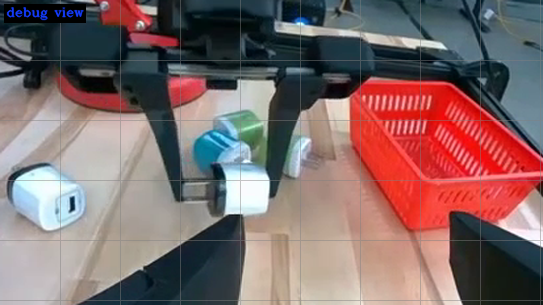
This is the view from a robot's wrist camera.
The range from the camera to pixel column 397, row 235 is 30.1 centimetres.
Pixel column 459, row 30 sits 358.7 centimetres from the camera.
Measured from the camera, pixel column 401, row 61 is 56.8 centimetres away.
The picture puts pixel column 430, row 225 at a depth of 30.3 centimetres.
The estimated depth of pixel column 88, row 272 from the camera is 25.7 centimetres.
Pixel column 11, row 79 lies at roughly 44.7 centimetres from the camera.
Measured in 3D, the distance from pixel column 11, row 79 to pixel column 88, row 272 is 27.9 centimetres.
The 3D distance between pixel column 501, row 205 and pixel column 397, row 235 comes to 8.3 centimetres.
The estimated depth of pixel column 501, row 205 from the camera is 30.3 centimetres.
